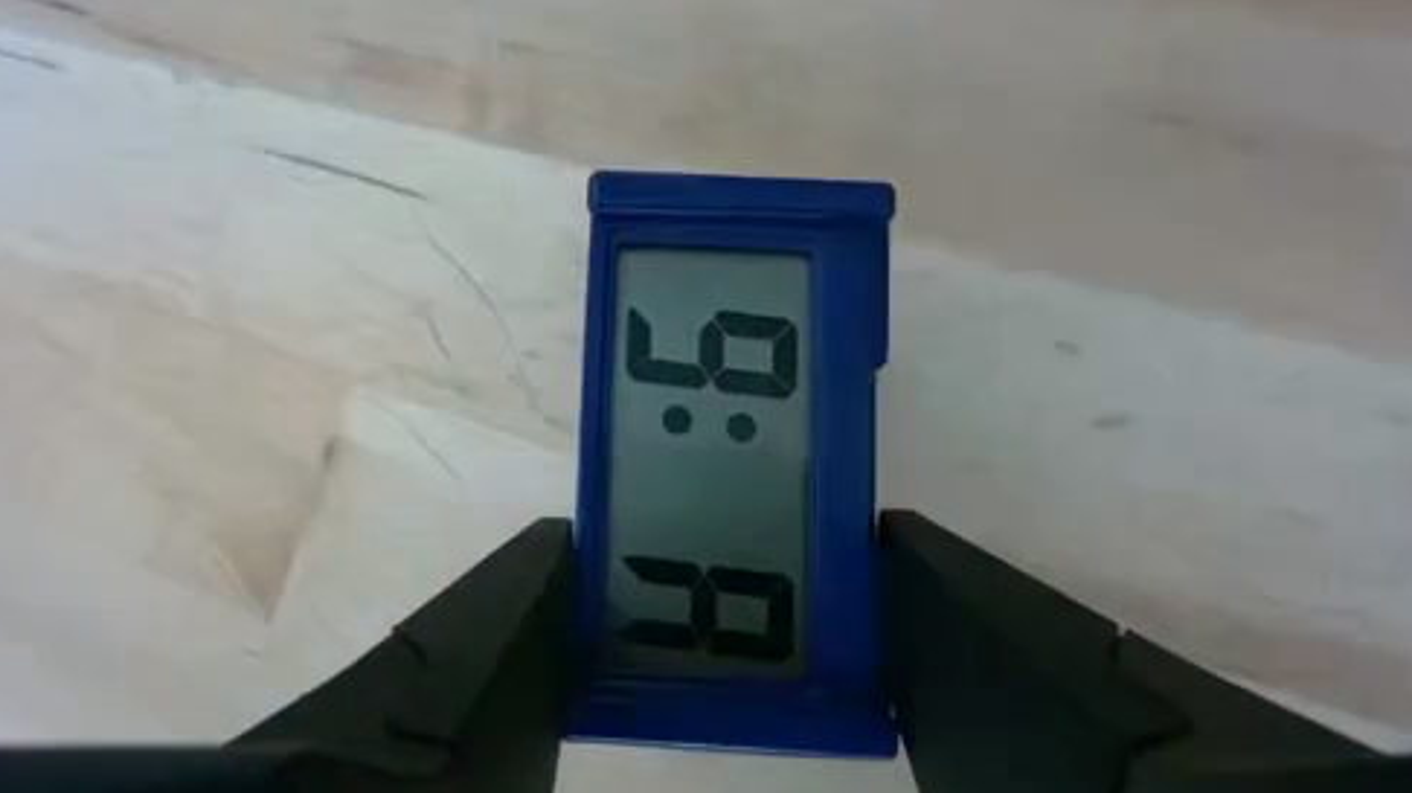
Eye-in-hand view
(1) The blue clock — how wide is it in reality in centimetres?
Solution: 3.0
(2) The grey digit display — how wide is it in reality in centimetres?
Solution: 2.0
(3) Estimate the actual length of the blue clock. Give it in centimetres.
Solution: 5.7
